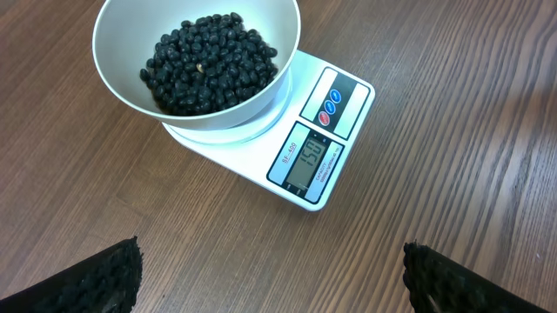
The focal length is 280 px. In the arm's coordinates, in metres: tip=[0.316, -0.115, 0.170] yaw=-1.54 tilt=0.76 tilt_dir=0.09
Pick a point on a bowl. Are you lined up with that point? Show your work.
Bowl: pixel (134, 21)
Spot straight below the gripper: (288, 249)
Offset right in the image ~ -0.139 m
Offset up in the image ~ 0.199 m
Image right, in the arm's axes = (cos(yaw), sin(yaw)) = (cos(-1.54), sin(-1.54)) = (0.031, -1.000)
Image up, in the arm's axes = (-sin(yaw), cos(yaw)) = (1.000, 0.031)
Move = offset right * image right + offset up * image up = -0.139 * (0.031, -1.000) + 0.199 * (1.000, 0.031) = (0.195, 0.145) m
Goal = tip + move = (0.316, -0.115) + (0.195, 0.145) = (0.511, 0.030) m
Distance to move = sqrt(0.195**2 + 0.145**2) = 0.243 m
Lined up (within 0.02 m)? 0.243 >= 0.02, so no
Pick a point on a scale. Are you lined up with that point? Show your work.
Scale: pixel (285, 149)
Spot straight below the gripper: (288, 249)
Offset right in the image ~ -0.003 m
Offset up in the image ~ 0.095 m
Image right, in the arm's axes = (cos(yaw), sin(yaw)) = (cos(-1.54), sin(-1.54)) = (0.031, -1.000)
Image up, in the arm's axes = (-sin(yaw), cos(yaw)) = (1.000, 0.031)
Move = offset right * image right + offset up * image up = -0.003 * (0.031, -1.000) + 0.095 * (1.000, 0.031) = (0.095, 0.006) m
Goal = tip + move = (0.316, -0.115) + (0.095, 0.006) = (0.411, -0.109) m
Distance to move = sqrt(0.095**2 + 0.006**2) = 0.095 m
Lined up (within 0.02 m)? 0.095 >= 0.02, so no
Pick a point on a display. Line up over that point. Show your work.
Display: pixel (314, 149)
Spot straight below the gripper: (288, 249)
Offset right in the image ~ 0.026 m
Offset up in the image ~ 0.096 m
Image right, in the arm's axes = (cos(yaw), sin(yaw)) = (cos(-1.54), sin(-1.54)) = (0.031, -1.000)
Image up, in the arm's axes = (-sin(yaw), cos(yaw)) = (1.000, 0.031)
Move = offset right * image right + offset up * image up = 0.026 * (0.031, -1.000) + 0.096 * (1.000, 0.031) = (0.097, -0.023) m
Goal = tip + move = (0.316, -0.115) + (0.097, -0.023) = (0.413, -0.138) m
Distance to move = sqrt(0.097**2 + (-0.023)**2) = 0.100 m
Lined up already (within 0.02 m)? 0.100 >= 0.02, so no
